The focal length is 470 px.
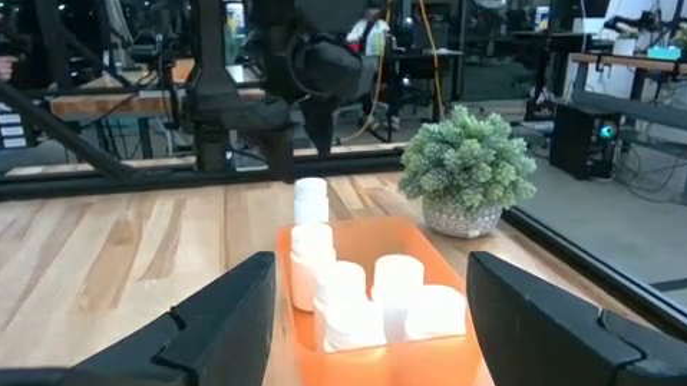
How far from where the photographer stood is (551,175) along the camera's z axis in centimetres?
362.6

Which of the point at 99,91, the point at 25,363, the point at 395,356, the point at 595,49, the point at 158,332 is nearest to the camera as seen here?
the point at 158,332

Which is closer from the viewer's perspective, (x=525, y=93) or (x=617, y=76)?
(x=617, y=76)

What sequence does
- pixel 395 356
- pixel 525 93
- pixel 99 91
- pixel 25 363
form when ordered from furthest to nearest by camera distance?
pixel 525 93 > pixel 99 91 > pixel 25 363 > pixel 395 356

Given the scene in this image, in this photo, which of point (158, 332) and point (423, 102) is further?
point (423, 102)

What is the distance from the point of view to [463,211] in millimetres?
503

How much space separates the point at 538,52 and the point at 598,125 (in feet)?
4.300

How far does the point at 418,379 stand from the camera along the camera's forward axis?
0.296 metres

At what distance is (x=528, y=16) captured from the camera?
14.411 ft

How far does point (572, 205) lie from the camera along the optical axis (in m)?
3.068

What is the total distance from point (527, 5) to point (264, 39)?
4.602 m

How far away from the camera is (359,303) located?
31.4 centimetres

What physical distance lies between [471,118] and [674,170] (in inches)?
150.60

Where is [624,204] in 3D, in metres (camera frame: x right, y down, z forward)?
(1.862, 0.077, 3.096)

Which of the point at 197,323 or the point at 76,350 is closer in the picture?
the point at 197,323

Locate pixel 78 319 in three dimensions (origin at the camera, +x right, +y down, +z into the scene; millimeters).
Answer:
(-237, 113, 408)

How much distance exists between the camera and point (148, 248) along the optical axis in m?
0.537

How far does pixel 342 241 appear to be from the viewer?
445 mm

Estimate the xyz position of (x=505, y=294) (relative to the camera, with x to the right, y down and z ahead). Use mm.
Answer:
(31, 19, 88)

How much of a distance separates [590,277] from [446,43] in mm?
3982

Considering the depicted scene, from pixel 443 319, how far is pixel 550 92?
459.9 cm

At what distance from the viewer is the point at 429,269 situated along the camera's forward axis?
1.291 feet

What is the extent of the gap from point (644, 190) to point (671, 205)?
29.3cm
